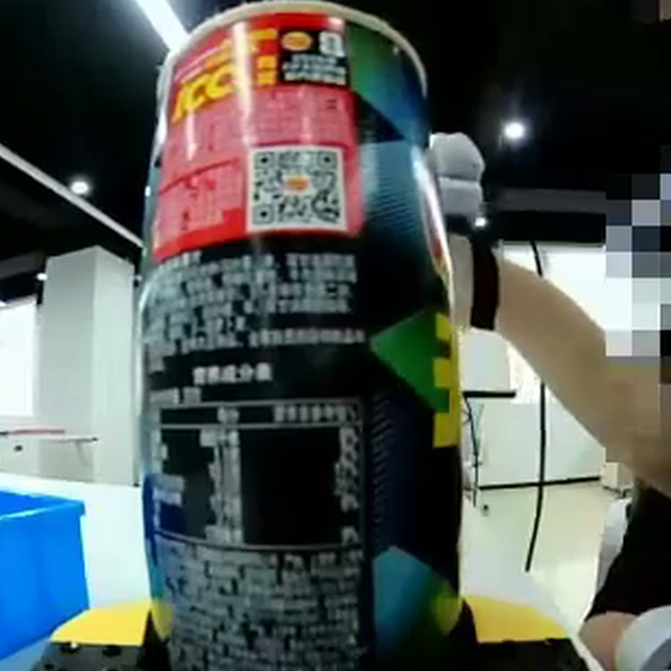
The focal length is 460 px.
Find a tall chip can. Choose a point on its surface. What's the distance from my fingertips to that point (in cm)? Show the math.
Where the fingertips would meet: at (302, 562), depth ≈ 12.4 cm
Tall chip can: at (300, 431), depth ≈ 6.7 cm
Ahead = object depth - fingertip depth = 6.7 - 12.4 = -5.7 cm
Right of the fingertips ≈ 0.1 cm
Down from the fingertips ≈ -4.4 cm
Straight-line distance = sqrt(ahead^2 + right^2 + down^2) = sqrt((-5.7)^2 + 0.1^2 + (-4.4)^2) = 7.2 cm
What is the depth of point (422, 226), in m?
0.076
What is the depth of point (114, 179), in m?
3.249
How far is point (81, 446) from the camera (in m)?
3.702
